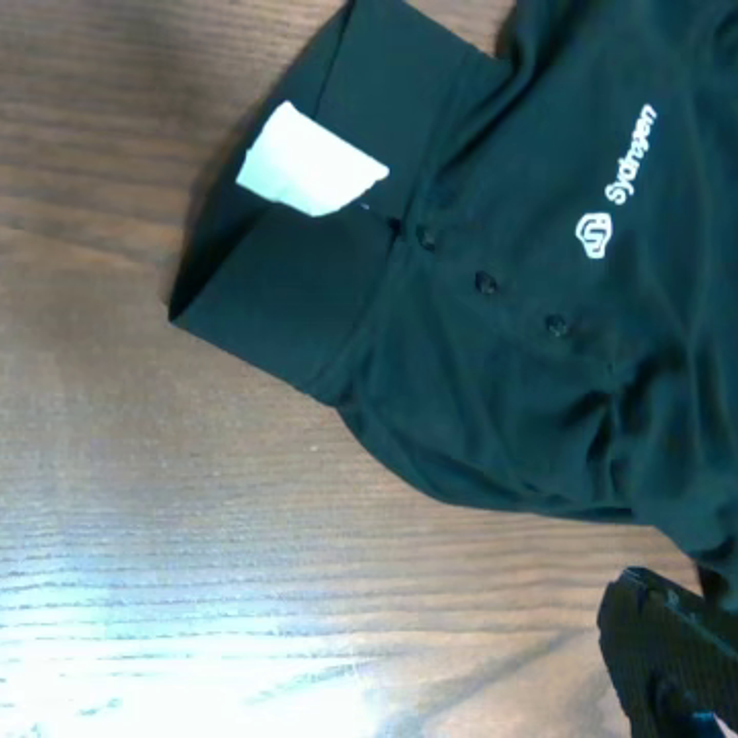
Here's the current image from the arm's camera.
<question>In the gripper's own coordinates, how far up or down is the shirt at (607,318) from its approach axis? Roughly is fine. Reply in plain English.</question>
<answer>Shift 6 cm down.</answer>
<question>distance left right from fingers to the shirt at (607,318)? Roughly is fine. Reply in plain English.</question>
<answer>From here, 16 cm to the right.</answer>
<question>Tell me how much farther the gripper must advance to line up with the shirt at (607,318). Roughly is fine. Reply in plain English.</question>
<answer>The shirt at (607,318): 25 cm.</answer>
